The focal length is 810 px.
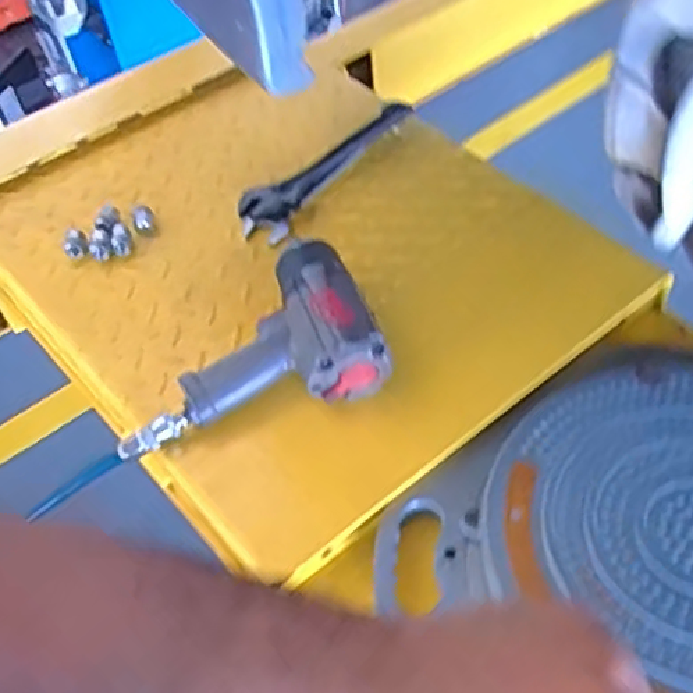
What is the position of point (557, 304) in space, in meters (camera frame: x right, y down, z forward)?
(0.203, -0.040, 0.771)

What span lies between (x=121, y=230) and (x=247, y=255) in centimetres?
13.4

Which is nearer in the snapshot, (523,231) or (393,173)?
(523,231)

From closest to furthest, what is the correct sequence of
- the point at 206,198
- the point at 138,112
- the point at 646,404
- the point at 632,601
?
the point at 632,601
the point at 646,404
the point at 206,198
the point at 138,112

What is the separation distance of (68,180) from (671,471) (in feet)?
2.40

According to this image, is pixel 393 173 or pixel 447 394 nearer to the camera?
pixel 447 394

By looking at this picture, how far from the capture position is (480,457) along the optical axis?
0.68 metres

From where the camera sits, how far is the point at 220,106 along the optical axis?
1057mm

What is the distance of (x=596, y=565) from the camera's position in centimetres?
59.4

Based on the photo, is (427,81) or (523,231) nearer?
(523,231)

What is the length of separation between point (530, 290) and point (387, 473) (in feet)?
0.78

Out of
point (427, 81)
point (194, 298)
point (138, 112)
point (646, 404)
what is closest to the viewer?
point (646, 404)

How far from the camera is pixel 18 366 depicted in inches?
42.43

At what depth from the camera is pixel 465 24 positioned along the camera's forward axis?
4.350 feet

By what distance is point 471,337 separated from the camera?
0.75 m

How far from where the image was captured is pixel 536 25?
1.43m

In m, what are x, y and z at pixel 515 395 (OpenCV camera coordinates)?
(0.150, 0.044, 0.709)

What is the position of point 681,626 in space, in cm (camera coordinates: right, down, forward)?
(24.0, 20.1, 55.8)

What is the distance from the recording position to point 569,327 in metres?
0.75

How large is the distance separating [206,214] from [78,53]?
5.427 feet

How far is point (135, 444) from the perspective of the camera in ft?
2.26

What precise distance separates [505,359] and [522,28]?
0.90 meters

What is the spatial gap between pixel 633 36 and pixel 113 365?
551 mm
